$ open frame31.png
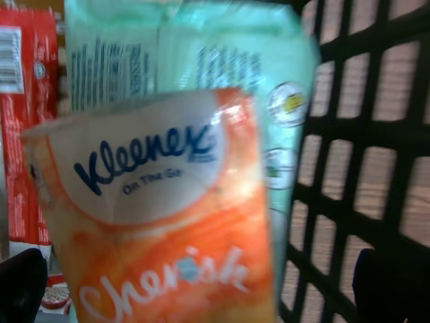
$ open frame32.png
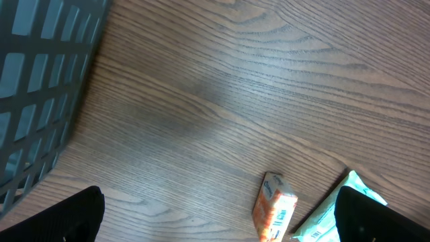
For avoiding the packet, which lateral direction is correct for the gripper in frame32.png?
left
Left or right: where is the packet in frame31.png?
left
